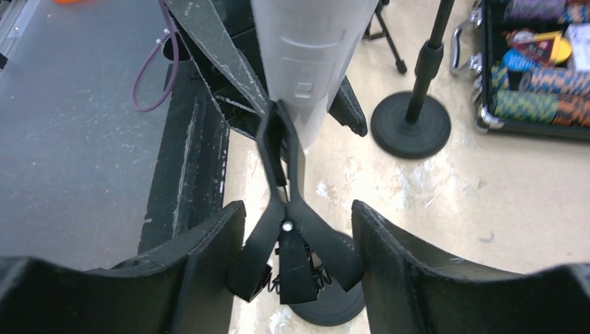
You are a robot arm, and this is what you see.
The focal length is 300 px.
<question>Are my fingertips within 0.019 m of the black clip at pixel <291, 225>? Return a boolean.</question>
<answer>False</answer>
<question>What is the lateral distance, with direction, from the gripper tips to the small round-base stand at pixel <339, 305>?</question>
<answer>Right: 0.05 m</answer>
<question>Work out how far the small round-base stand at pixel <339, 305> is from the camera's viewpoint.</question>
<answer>About 0.34 m</answer>
